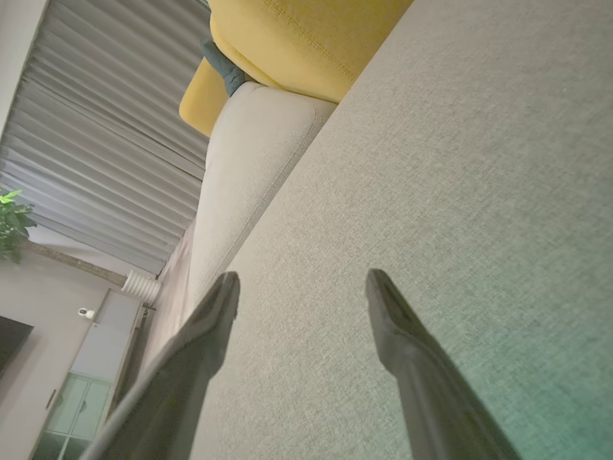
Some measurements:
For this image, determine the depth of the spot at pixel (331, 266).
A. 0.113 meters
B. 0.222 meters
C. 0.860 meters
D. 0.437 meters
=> B. 0.222 meters
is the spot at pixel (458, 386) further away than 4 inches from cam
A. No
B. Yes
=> A. No
